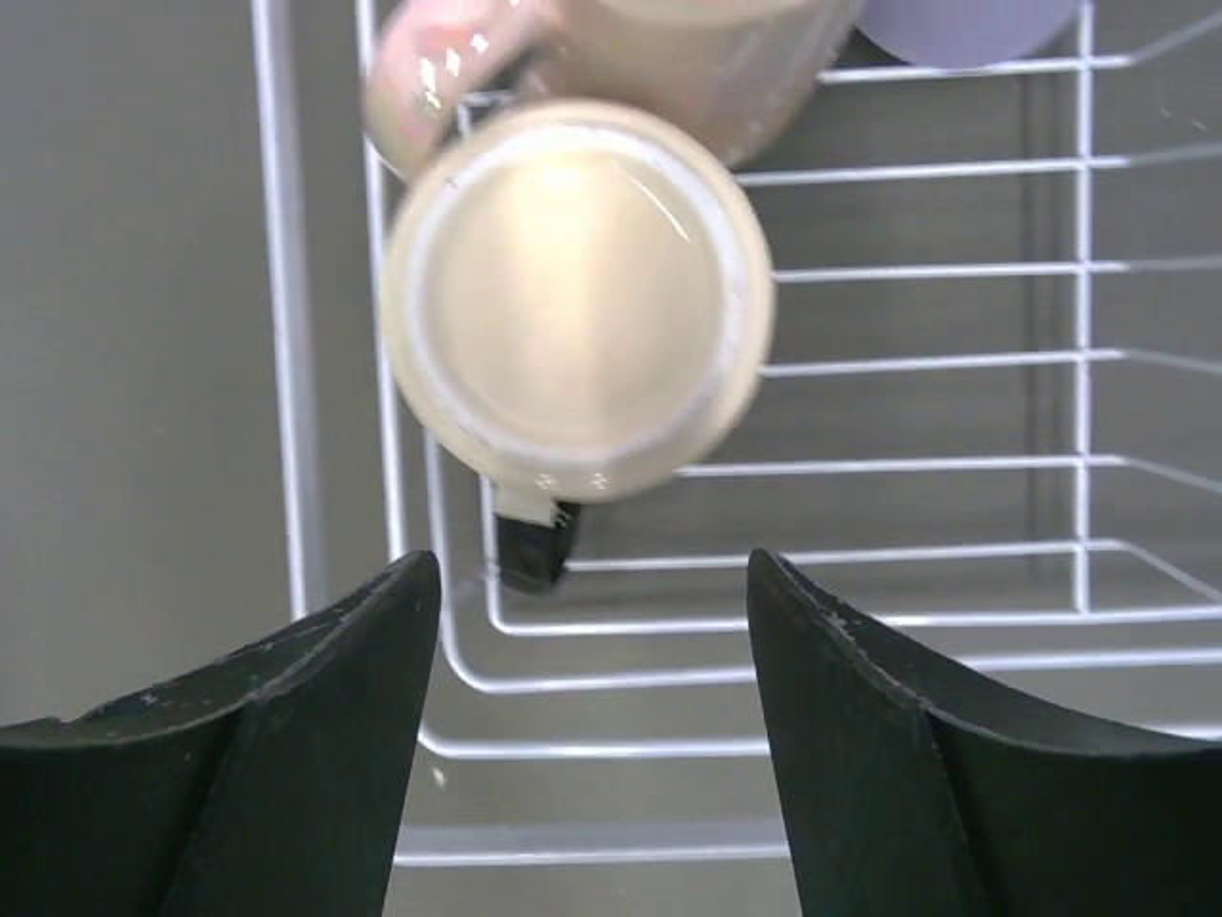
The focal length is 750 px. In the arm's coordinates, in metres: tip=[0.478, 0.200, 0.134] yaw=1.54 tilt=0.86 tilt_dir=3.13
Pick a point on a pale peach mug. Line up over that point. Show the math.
Pale peach mug: pixel (722, 67)
Where the gripper would land: (605, 520)
Error right in the picture ≈ 0.025 m
Error up in the picture ≈ 0.096 m
Picture right, in the arm's axes = (cos(yaw), sin(yaw)) = (cos(1.54), sin(1.54)) = (0.031, 1.000)
Picture up, in the arm's axes = (-sin(yaw), cos(yaw)) = (-1.000, 0.031)
Move = error right × picture right + error up × picture up = 0.025 × (0.031, 1.000) + 0.096 × (-1.000, 0.031) = (-0.095, 0.028) m
Target = tip + move = (0.478, 0.200) + (-0.095, 0.028) = (0.383, 0.228) m
Distance to move = √((-0.095)² + 0.028²) = 0.099 m
Lined up before the move (within 0.02 m)? 0.099 ≥ 0.02, so no
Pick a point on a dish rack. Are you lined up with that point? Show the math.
Dish rack: pixel (974, 444)
Where the gripper would land: (605, 520)
Error right in the picture ≈ 0.126 m
Error up in the picture ≈ 0.027 m
Picture right, in the arm's axes = (cos(yaw), sin(yaw)) = (cos(1.54), sin(1.54)) = (0.031, 1.000)
Picture up, in the arm's axes = (-sin(yaw), cos(yaw)) = (-1.000, 0.031)
Move = error right × picture right + error up × picture up = 0.126 × (0.031, 1.000) + 0.027 × (-1.000, 0.031) = (-0.023, 0.127) m
Target = tip + move = (0.478, 0.200) + (-0.023, 0.127) = (0.455, 0.327) m
Distance to move = √((-0.023)² + 0.127²) = 0.129 m
Lined up (within 0.02 m)? 0.129 ≥ 0.02, so no
